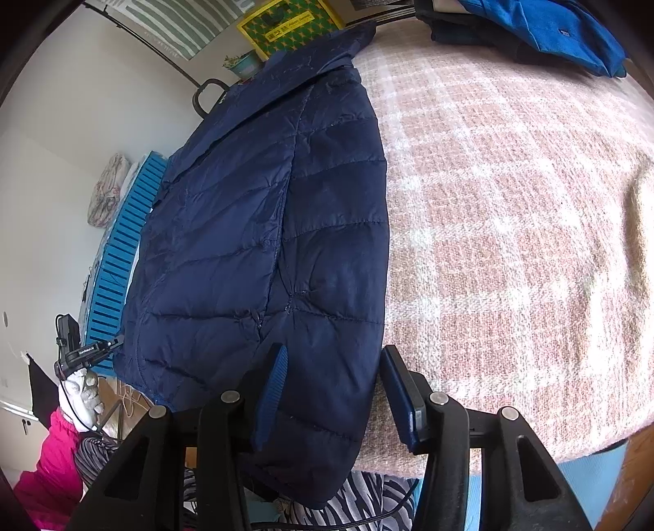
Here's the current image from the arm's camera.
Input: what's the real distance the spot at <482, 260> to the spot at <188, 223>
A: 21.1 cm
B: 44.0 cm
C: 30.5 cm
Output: C
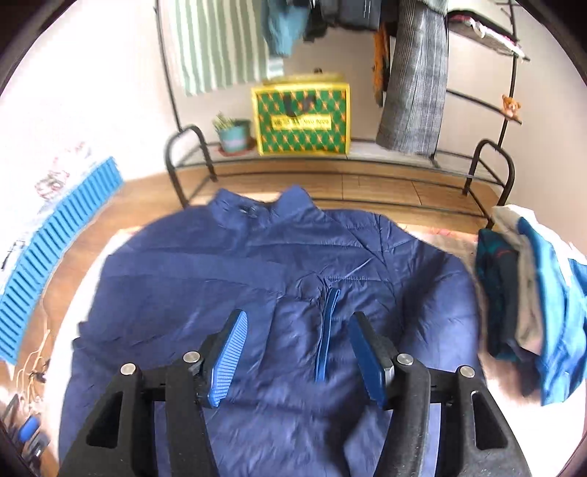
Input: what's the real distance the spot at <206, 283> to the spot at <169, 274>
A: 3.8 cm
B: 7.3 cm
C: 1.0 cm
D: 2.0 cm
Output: B
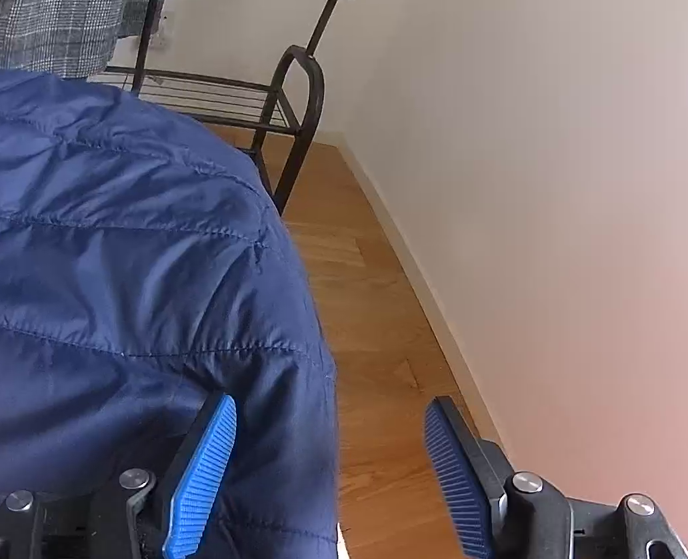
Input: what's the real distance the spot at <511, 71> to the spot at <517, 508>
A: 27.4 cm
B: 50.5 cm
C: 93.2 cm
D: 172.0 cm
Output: C
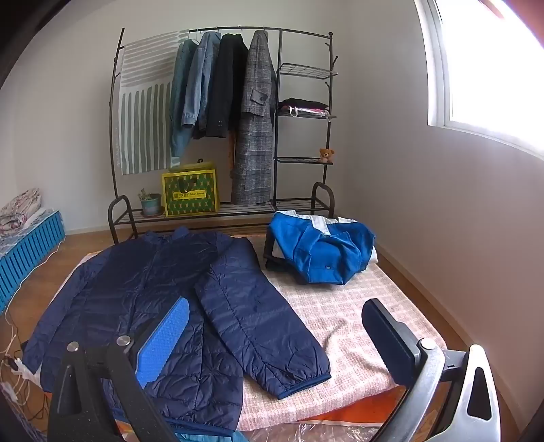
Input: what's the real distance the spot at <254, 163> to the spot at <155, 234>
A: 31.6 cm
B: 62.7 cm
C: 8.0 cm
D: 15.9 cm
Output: B
